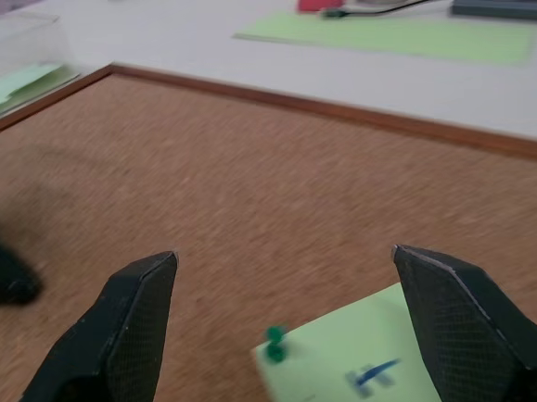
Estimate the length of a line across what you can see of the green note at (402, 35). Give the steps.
Physical size ≈ 27.8 cm
Edge pixels: (251, 25), (532, 45)
Size in the image = sqrt((532 - 251)^2 + (45 - 25)^2) = 282 px
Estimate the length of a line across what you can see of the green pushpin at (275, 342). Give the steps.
Physical size ≈ 1.3 cm
Edge pixels: (275, 326), (275, 362)
Size in the image = 362 - 326 = 36 px
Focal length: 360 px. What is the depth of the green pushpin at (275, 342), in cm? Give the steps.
Depth = focal length * physical size / size in the image = 360 * 1.3 / 36 = 13.0 cm
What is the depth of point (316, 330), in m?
0.129
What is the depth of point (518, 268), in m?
0.139
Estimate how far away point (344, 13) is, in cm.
40.6
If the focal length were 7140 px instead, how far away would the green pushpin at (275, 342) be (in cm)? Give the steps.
Depth = focal length * physical size / size in the image = 7140 * 1.3 / 36 = 257.8 cm
